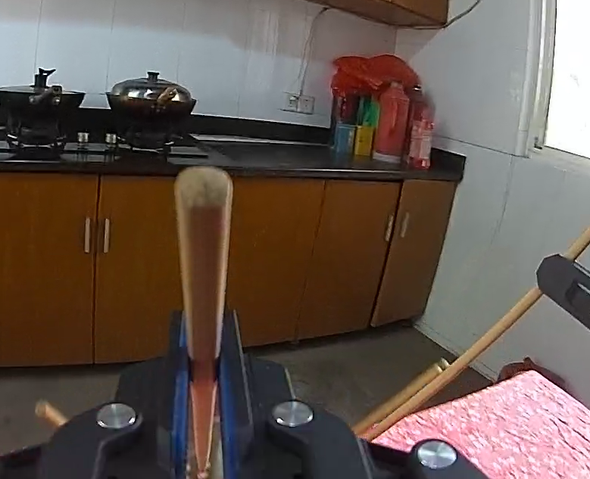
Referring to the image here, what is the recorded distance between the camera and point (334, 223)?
1743 mm

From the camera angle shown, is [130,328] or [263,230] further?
[263,230]

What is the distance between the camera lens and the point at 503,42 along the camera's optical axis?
1.757m

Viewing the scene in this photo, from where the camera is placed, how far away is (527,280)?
5.791 ft

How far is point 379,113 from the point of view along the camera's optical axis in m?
2.019

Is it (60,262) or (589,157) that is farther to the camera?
(589,157)

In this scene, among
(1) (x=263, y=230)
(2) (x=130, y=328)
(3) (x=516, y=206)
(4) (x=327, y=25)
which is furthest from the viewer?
(4) (x=327, y=25)

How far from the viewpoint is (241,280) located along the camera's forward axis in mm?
1615

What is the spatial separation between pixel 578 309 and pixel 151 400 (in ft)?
0.580

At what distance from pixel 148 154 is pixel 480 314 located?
5.084 feet

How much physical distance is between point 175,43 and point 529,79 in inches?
58.48

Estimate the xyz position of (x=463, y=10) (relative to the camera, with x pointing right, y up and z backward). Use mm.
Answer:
(842, 1037, -1906)

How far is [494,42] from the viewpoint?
1.798 meters

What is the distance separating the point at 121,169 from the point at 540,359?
1.749 metres

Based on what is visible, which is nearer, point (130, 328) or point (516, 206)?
point (130, 328)

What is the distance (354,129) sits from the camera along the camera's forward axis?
2.092 meters

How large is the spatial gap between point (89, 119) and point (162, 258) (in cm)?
58.2

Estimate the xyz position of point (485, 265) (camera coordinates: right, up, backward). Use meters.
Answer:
(0.851, -0.124, -1.949)

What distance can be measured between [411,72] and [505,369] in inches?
56.67

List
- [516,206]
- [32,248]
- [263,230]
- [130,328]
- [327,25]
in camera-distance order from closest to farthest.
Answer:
[32,248]
[130,328]
[263,230]
[516,206]
[327,25]

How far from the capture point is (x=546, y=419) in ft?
2.106

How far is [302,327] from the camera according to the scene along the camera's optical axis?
1854mm

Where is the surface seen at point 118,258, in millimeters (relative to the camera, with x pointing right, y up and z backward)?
(-535, -62, -1350)
